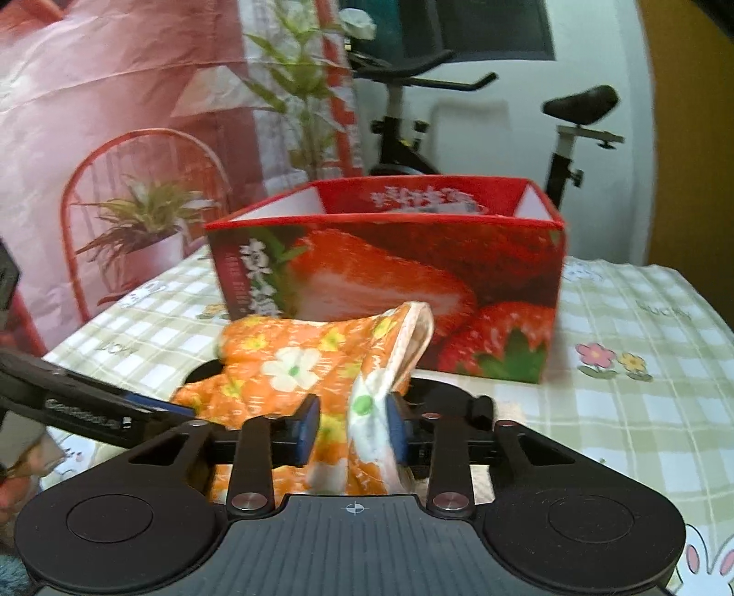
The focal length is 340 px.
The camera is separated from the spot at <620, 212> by 0.89 meters.
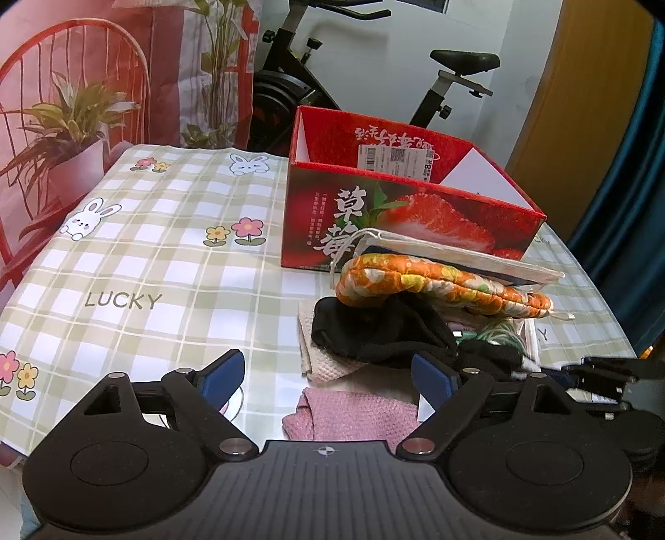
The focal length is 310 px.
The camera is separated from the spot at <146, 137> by 0.57 meters.
